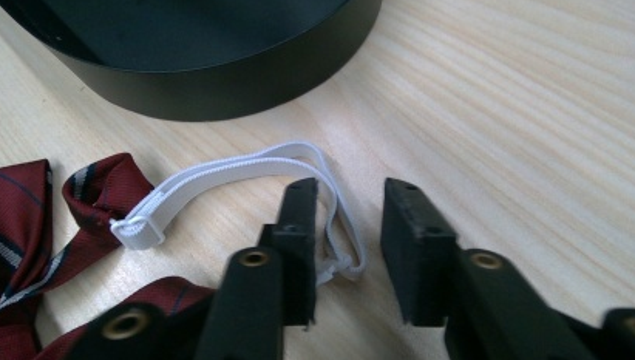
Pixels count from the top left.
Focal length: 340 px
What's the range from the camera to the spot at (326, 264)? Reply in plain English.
Estimated at 101 mm.
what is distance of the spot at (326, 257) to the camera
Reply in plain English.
It's 107 mm away.
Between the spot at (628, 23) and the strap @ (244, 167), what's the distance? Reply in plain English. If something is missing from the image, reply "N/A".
Around 164 mm, point to point.
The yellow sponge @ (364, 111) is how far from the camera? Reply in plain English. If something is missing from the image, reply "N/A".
N/A
